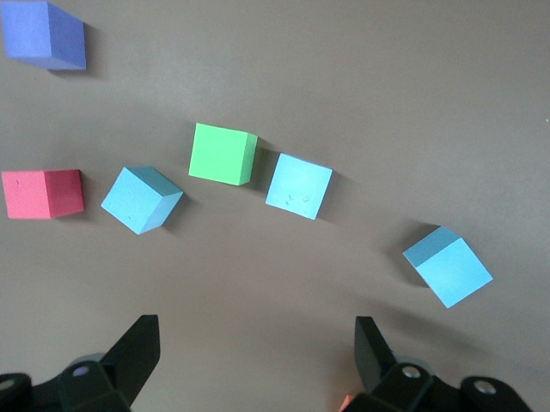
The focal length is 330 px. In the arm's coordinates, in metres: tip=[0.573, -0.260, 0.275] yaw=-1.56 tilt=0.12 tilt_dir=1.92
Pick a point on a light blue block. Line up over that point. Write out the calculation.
Light blue block: pixel (298, 186)
Spot straight below the gripper: (294, 229)
Gap right in the image ≈ 0.011 m
Gap up in the image ≈ 0.060 m
Image right, in the arm's axes = (cos(yaw), sin(yaw)) = (cos(-1.56), sin(-1.56)) = (0.011, -1.000)
Image up, in the arm's axes = (-sin(yaw), cos(yaw)) = (1.000, 0.011)
Move = gap right × image right + gap up × image up = 0.011 × (0.011, -1.000) + 0.060 × (1.000, 0.011) = (0.060, -0.010) m
New position = tip + move = (0.573, -0.260) + (0.060, -0.010) = (0.633, -0.270) m
Length of the move = √(0.060² + (-0.010)²) = 0.061 m
Lined up already (within 0.02 m)? 0.061 ≥ 0.02, so no
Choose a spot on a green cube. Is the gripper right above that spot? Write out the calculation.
Green cube: pixel (222, 156)
Spot straight below the gripper: (294, 229)
Gap right in the image ≈ -0.075 m
Gap up in the image ≈ 0.095 m
Image right, in the arm's axes = (cos(yaw), sin(yaw)) = (cos(-1.56), sin(-1.56)) = (0.011, -1.000)
Image up, in the arm's axes = (-sin(yaw), cos(yaw)) = (1.000, 0.011)
Move = gap right × image right + gap up × image up = -0.075 × (0.011, -1.000) + 0.095 × (1.000, 0.011) = (0.094, 0.076) m
New position = tip + move = (0.573, -0.260) + (0.094, 0.076) = (0.667, -0.184) m
Length of the move = √(0.094² + 0.076²) = 0.121 m
Lined up (within 0.02 m)? 0.121 ≥ 0.02, so no
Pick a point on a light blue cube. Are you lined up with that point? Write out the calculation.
Light blue cube: pixel (142, 197)
Spot straight below the gripper: (294, 229)
Gap right in the image ≈ -0.176 m
Gap up in the image ≈ 0.049 m
Image right, in the arm's axes = (cos(yaw), sin(yaw)) = (cos(-1.56), sin(-1.56)) = (0.011, -1.000)
Image up, in the arm's axes = (-sin(yaw), cos(yaw)) = (1.000, 0.011)
Move = gap right × image right + gap up × image up = -0.176 × (0.011, -1.000) + 0.049 × (1.000, 0.011) = (0.047, 0.177) m
New position = tip + move = (0.573, -0.260) + (0.047, 0.177) = (0.620, -0.083) m
Length of the move = √(0.047² + 0.177²) = 0.183 m
Lined up (within 0.02 m)? 0.183 ≥ 0.02, so no
